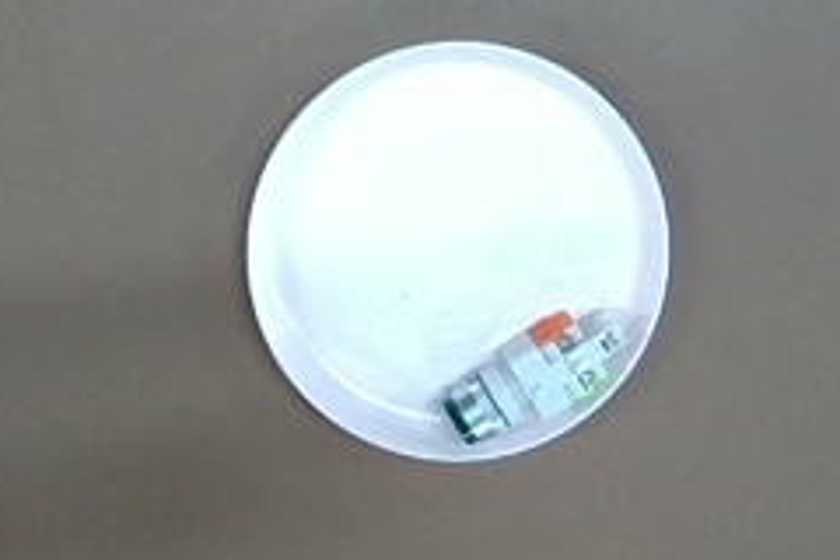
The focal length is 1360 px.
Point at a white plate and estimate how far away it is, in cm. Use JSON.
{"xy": [456, 194], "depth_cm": 60.7}
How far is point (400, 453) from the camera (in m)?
0.598
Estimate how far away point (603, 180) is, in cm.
60.6
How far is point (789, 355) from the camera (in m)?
0.617
